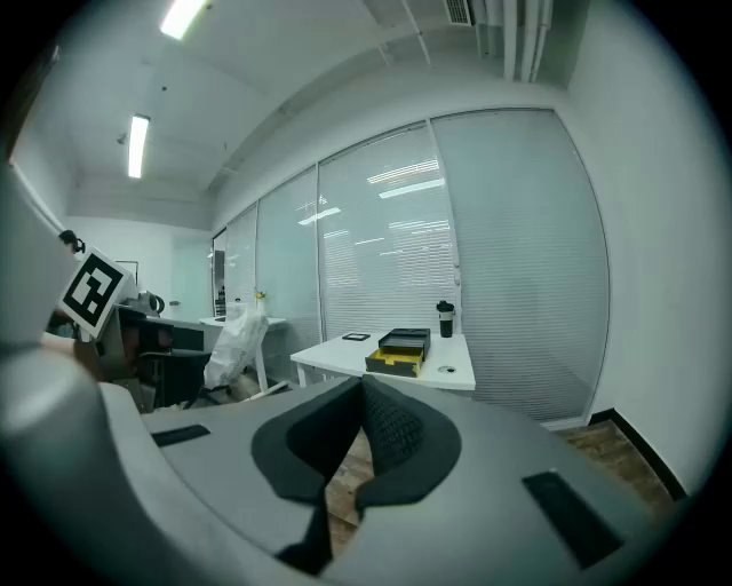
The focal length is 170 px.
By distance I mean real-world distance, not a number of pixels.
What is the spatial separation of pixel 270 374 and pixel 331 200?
6.834 ft

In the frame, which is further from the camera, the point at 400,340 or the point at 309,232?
the point at 309,232

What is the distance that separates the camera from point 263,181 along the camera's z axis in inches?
75.40

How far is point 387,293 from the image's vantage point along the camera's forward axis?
1185 millimetres

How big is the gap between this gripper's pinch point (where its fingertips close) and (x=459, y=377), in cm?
52.9

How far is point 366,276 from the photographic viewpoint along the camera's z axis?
125.5cm

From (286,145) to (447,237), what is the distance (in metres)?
2.288

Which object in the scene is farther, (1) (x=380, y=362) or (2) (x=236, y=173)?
(2) (x=236, y=173)

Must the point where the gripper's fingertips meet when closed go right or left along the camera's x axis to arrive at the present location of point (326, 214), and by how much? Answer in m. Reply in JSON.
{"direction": "left", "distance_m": 0.338}

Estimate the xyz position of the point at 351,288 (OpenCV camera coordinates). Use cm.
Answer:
(-11.0, -0.5, 131.4)

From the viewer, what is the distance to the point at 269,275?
1.798m

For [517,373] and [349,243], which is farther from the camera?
[349,243]

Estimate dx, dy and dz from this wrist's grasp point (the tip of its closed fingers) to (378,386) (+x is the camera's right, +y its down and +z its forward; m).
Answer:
(0.014, 0.003, -0.014)

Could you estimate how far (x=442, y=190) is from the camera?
0.990 metres

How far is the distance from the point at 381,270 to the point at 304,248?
796 millimetres

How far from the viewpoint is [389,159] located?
114.5cm

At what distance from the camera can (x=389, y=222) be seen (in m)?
1.164

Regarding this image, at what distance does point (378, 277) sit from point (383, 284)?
0.214 ft

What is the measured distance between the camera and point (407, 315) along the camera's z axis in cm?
111.9

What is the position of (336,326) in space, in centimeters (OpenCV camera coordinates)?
(-23.9, 30.5, 138.7)

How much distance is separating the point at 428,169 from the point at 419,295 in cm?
87.9

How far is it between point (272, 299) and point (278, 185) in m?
1.339

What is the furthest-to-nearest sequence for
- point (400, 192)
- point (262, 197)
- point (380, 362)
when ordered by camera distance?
point (262, 197)
point (400, 192)
point (380, 362)

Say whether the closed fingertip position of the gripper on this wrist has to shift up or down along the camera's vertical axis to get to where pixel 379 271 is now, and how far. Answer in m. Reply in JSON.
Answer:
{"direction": "up", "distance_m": 0.179}

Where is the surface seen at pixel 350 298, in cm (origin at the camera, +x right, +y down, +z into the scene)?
(-11.9, 6.5, 132.1)

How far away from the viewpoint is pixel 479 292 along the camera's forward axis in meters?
0.914

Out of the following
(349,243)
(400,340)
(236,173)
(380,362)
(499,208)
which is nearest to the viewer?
(380,362)
